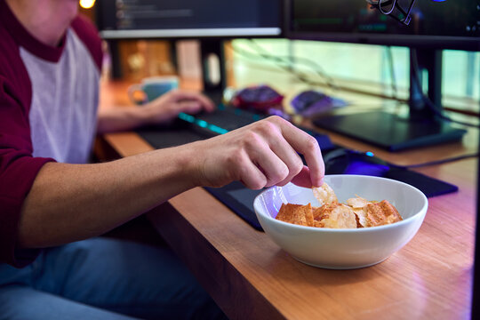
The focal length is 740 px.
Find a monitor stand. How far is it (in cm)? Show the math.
Pixel: (398, 124)
Opposite edges: (352, 137), (441, 94)
Apparent size = sqrt((441 - 352)^2 + (137 - 94)^2) = 99 px
Actual size ≈ 17.2 cm
Depth = focal length * actual size / apparent size = 740 * 17.2 / 99 = 128.6 cm
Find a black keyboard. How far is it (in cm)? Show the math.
Pixel: (237, 121)
Opposite edges: (179, 116), (328, 137)
Apparent size = sqrt((328 - 179)^2 + (137 - 116)^2) = 150 px
Actual size ≈ 27.3 cm
Depth = focal length * actual size / apparent size = 740 * 27.3 / 150 = 134.7 cm
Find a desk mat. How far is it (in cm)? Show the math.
Pixel: (332, 166)
Opposite edges: (137, 132), (457, 188)
Apparent size = sqrt((457 - 137)^2 + (188 - 132)^2) = 325 px
Actual size ≈ 46.0 cm
Depth = focal length * actual size / apparent size = 740 * 46.0 / 325 = 104.7 cm
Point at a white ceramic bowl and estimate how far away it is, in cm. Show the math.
Pixel: (344, 239)
Opposite edges: (262, 227), (424, 216)
Apparent size = sqrt((424 - 262)^2 + (227 - 216)^2) = 162 px
Actual size ≈ 18.3 cm
Depth = focal length * actual size / apparent size = 740 * 18.3 / 162 = 83.6 cm
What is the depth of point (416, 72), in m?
1.303
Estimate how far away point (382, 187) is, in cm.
92.3
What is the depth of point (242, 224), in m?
0.953
